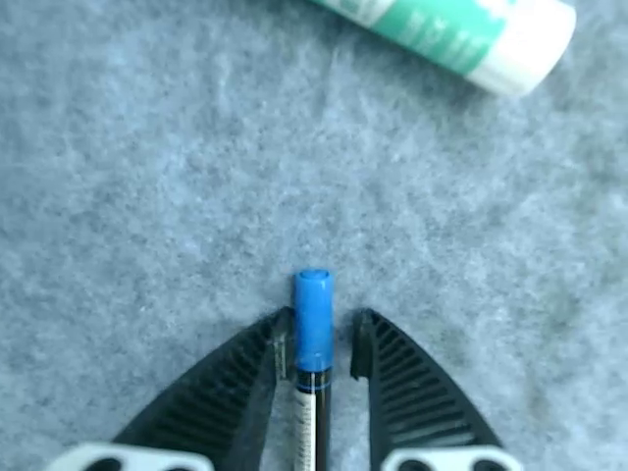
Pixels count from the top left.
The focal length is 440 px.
Prompt: What's the camera depth reading for the pen seen at column 314, row 294?
Options: 9.1 in | 4.2 in
Response: 4.2 in

Prompt: Guess how far the spot at column 33, row 48 is from the lens.
Options: 3.8 in | 10.2 in | 16.7 in | 6.2 in
Response: 3.8 in

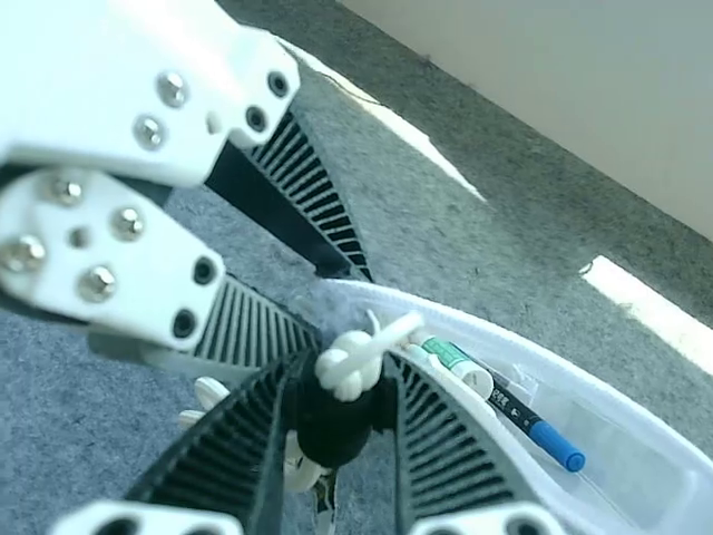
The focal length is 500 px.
Prompt: What's the camera depth reading for the spot at column 613, row 312?
Options: 5.7 in | 11.2 in | 8.0 in | 15.7 in
Response: 15.7 in

Prompt: Guess how far the spot at column 386, row 276 is from the lens.
Options: 8.0 in | 26.0 in | 14.4 in | 4.4 in
Response: 14.4 in

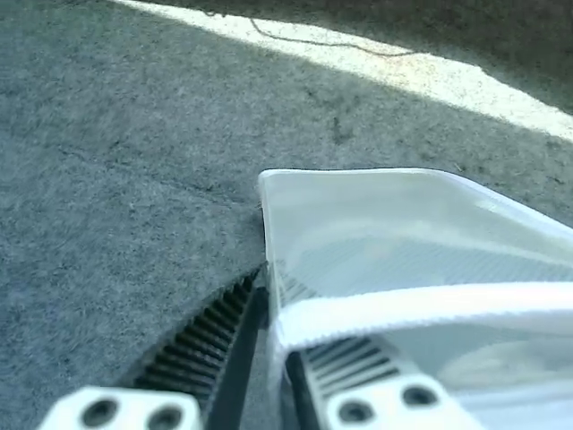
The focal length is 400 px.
Prompt: What's the camera depth reading for the spot at column 166, row 84?
Options: 54.5 in | 27.4 in | 13.8 in
Response: 13.8 in

Prompt: Guess how far the spot at column 343, row 113 is from the lens.
Options: 13.4 in | 3.5 in | 8.6 in | 5.5 in
Response: 13.4 in

